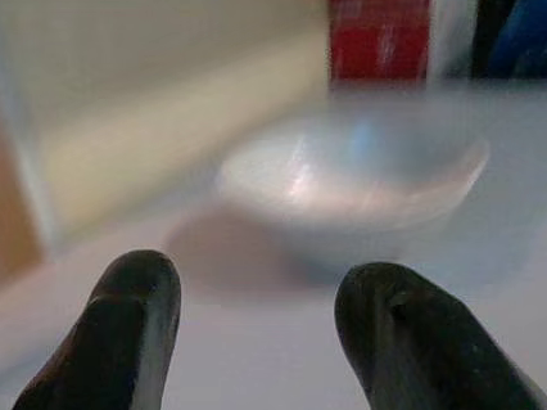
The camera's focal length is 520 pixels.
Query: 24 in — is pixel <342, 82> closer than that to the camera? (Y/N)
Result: N
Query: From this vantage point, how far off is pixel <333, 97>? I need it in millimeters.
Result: 851 mm
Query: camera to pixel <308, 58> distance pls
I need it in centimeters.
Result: 82.7 cm
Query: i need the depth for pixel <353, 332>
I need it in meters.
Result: 0.094 m
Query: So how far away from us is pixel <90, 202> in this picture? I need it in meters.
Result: 0.452 m
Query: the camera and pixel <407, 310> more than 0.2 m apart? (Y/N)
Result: N
